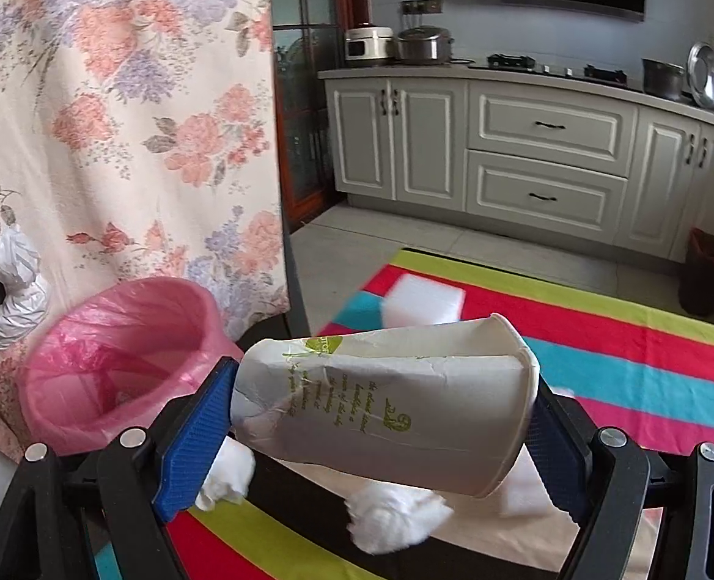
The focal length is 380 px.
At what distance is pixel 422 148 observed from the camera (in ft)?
5.535

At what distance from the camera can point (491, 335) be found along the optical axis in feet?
0.378

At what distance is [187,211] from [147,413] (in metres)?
0.370

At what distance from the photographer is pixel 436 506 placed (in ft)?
0.748

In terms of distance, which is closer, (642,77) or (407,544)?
(407,544)

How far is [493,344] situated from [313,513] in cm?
22.8

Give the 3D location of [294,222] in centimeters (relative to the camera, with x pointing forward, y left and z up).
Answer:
(204.9, 34.9, 37.3)

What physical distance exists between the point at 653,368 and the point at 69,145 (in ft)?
2.327

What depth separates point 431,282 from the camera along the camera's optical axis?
0.393 meters

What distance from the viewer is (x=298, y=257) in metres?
1.776

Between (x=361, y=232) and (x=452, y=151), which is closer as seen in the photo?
(x=452, y=151)

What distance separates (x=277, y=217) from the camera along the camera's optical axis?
697 millimetres

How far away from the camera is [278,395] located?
107 mm

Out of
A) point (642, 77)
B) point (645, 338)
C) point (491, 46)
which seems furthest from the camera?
point (491, 46)

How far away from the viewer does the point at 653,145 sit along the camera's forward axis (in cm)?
107.4

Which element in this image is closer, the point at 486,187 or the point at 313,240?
the point at 486,187

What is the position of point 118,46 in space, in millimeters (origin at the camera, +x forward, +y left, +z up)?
(343, 320, 310)

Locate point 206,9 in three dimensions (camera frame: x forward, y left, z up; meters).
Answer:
(0.417, 0.234, 0.414)

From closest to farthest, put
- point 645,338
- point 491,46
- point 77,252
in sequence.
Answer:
1. point 645,338
2. point 77,252
3. point 491,46

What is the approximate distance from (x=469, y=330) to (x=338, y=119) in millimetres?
1938

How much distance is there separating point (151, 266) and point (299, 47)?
1.863 m

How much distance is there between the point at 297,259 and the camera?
5.788 feet

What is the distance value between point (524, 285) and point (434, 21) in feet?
6.541
